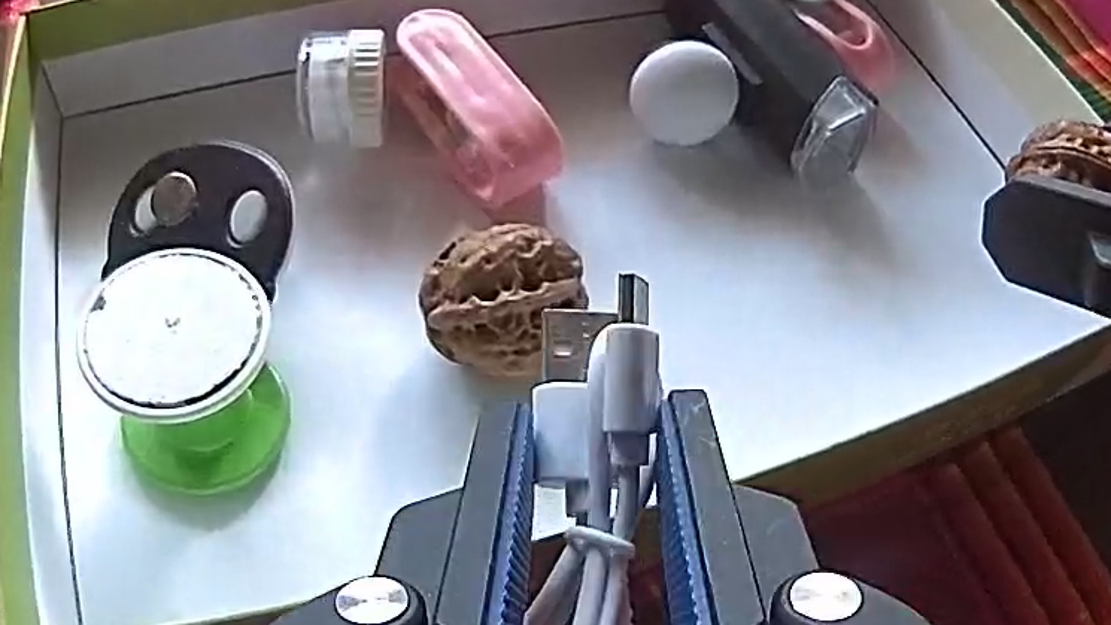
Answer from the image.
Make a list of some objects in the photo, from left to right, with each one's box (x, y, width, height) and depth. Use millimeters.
green suction cup: [79, 249, 210, 246], 137 mm
black oval plastic object: [103, 142, 191, 155], 164 mm
white bottle cap: [295, 28, 90, 121], 193 mm
pink plastic object: [389, 9, 175, 203], 193 mm
white ball: [629, 40, 111, 106], 214 mm

